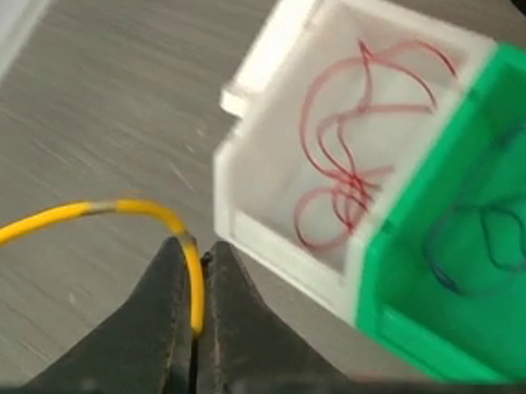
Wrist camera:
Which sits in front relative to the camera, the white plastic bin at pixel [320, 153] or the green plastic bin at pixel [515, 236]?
The green plastic bin.

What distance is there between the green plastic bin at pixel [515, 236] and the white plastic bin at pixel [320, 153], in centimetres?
14.3 centimetres.

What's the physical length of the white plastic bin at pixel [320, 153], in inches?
7.2 inches.

